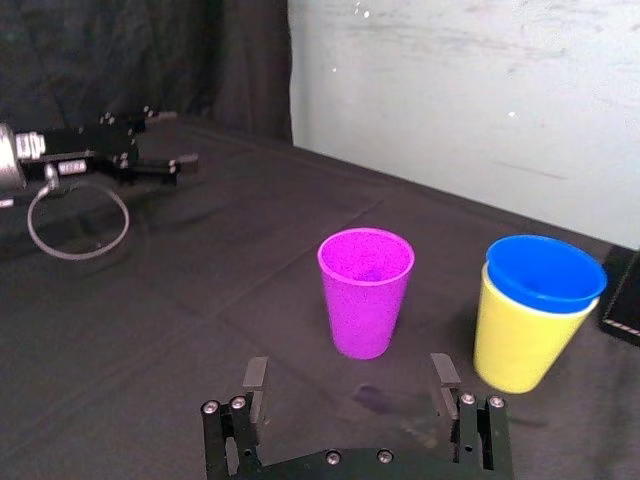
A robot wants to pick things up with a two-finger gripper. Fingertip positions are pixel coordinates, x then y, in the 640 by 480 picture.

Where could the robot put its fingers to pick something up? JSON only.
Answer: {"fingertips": [[463, 279], [608, 330]]}

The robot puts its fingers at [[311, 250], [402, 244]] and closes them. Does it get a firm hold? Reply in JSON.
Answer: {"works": false, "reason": "misses"}

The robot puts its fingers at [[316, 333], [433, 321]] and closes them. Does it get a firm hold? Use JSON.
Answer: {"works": false, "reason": "slips"}

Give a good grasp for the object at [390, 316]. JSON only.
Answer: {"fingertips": [[304, 284], [424, 291]]}

